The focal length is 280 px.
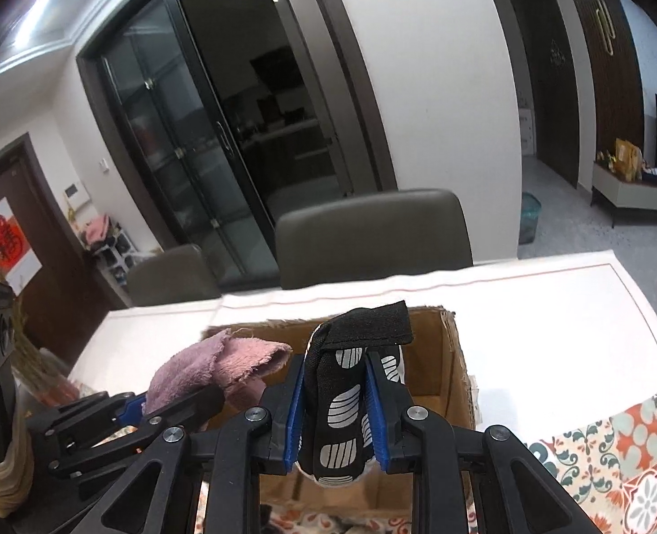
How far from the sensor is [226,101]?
2.92 m

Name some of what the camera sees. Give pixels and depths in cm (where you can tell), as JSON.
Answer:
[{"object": "box", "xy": [456, 366]}, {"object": "towel", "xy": [222, 366], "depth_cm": 14.3}]

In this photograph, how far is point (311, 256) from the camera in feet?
1.76

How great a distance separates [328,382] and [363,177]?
1.38 meters

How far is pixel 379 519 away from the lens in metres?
0.18

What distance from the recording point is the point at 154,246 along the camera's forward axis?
169.3 centimetres

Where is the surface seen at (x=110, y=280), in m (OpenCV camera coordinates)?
(-1.698, 0.061, 1.661)

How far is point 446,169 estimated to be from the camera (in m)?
1.06

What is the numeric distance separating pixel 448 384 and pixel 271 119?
3.62 m

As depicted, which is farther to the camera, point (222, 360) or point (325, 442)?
point (222, 360)

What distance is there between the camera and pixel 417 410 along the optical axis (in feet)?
0.25

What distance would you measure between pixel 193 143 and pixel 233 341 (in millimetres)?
1524

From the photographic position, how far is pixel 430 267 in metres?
0.47

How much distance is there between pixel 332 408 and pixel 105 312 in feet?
7.53

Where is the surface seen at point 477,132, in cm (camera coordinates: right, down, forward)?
(60.2, -56.7, 91.7)

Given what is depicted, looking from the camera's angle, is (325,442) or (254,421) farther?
(325,442)

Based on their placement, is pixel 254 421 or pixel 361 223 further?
pixel 361 223

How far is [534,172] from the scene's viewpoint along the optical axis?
83.25 inches
